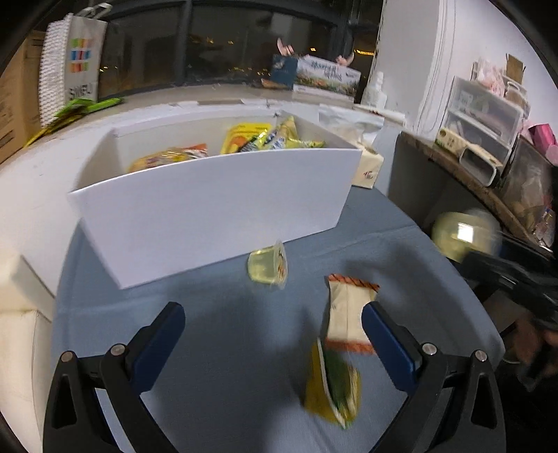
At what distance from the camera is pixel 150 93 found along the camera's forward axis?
51.2cm

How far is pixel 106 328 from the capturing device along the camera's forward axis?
0.145 meters

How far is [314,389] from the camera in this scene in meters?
0.124

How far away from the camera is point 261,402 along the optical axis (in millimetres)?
132

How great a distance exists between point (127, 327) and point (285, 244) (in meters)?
0.199

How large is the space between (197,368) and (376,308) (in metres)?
0.142

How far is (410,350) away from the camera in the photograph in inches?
2.52

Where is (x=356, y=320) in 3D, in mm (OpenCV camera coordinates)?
(75, 72, 178)

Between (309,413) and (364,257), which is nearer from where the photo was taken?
(309,413)

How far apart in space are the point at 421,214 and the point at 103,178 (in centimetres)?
135.9

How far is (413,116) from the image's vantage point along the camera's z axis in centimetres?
54.3

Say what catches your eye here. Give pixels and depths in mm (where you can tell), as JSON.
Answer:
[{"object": "box", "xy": [209, 209], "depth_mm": 173}, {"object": "cup", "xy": [460, 235]}, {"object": "yellow-green packet", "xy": [333, 387], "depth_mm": 116}]

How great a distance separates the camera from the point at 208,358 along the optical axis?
0.498 ft

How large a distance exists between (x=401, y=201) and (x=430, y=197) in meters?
0.312

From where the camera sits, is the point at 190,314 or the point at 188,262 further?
the point at 188,262

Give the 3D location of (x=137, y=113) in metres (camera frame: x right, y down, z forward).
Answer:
(-0.253, -0.236, 0.281)

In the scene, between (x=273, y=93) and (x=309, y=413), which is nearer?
(x=309, y=413)

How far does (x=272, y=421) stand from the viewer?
0.396ft
